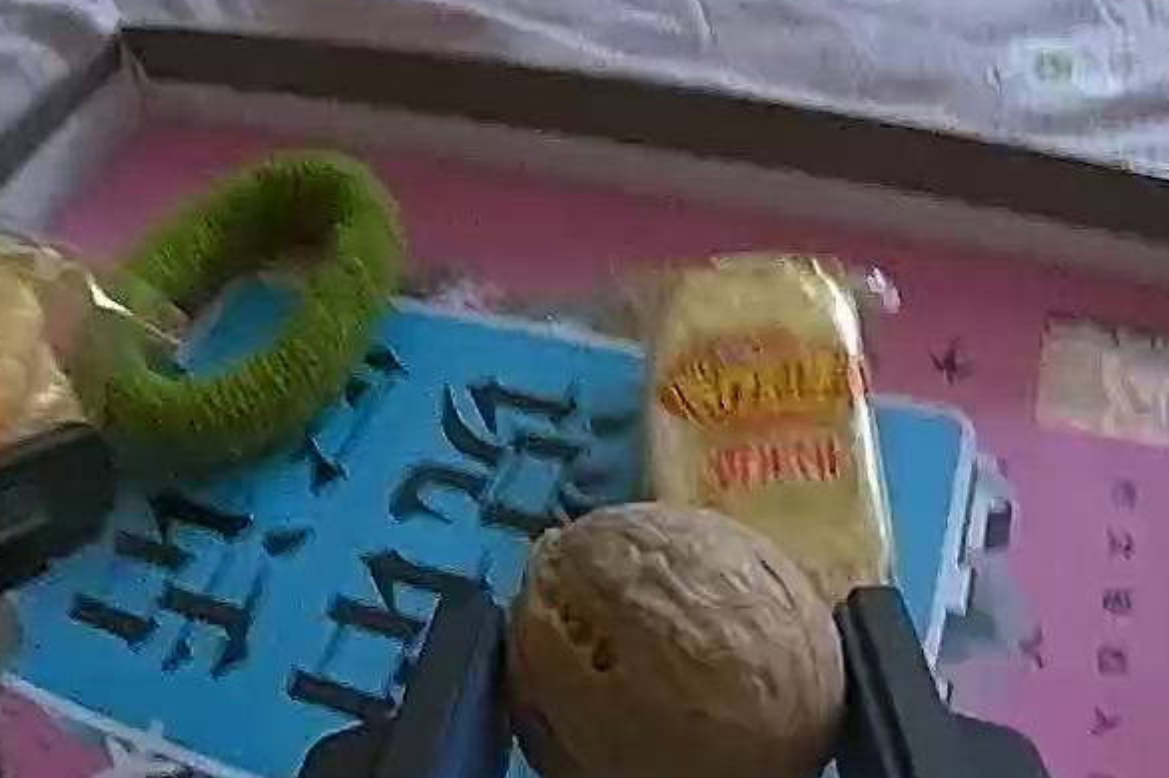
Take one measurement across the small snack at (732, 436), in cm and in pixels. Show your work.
Physical span ≈ 3.8 cm
Edge pixels: (650, 448), (871, 416)
Span in pixels = √((871 − 650)² + (448 − 416)²) = 223 px
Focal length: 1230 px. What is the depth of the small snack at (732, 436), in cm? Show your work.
Depth = focal length × physical span / span in pixels = 1230 × 3.8 / 223 = 21.0 cm
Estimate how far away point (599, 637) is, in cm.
10.5
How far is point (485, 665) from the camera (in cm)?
10.8
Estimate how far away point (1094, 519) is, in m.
0.223
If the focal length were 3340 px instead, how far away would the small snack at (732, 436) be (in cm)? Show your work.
Depth = focal length × physical span / span in pixels = 3340 × 3.8 / 223 = 56.9 cm
